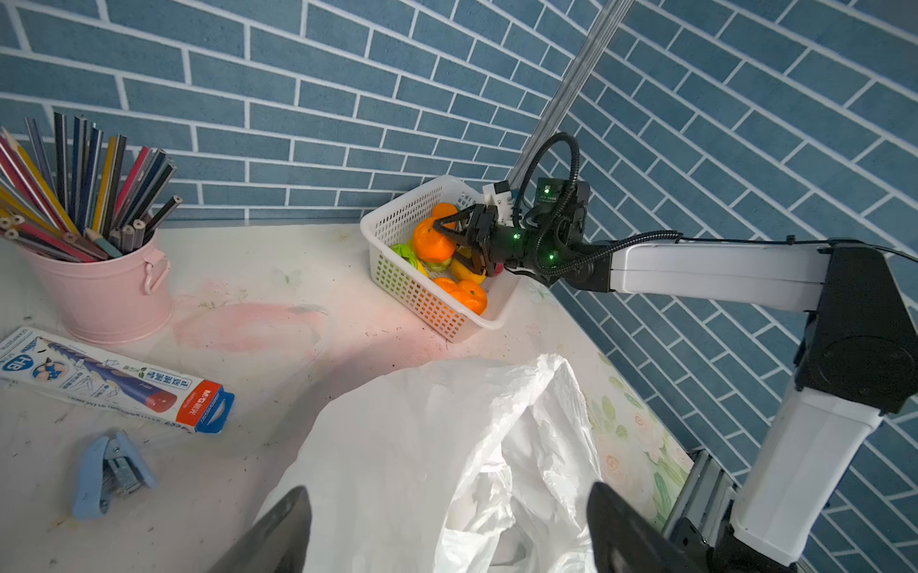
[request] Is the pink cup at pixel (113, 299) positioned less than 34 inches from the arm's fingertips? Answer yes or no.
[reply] yes
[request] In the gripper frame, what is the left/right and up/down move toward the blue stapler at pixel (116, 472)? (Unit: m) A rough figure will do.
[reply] left by 0.29 meters, down by 0.16 meters
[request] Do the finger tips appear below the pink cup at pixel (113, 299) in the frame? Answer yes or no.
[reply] yes
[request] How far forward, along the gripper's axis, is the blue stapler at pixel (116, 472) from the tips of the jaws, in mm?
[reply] 126 millimeters
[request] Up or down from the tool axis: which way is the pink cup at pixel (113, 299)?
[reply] down
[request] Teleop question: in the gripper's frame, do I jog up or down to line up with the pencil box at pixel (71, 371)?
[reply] down
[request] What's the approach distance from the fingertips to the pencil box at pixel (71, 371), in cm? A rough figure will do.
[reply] 19 centimeters
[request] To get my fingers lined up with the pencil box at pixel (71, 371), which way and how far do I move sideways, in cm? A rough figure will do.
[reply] left by 36 centimeters
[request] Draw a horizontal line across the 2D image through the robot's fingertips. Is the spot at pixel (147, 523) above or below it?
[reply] below
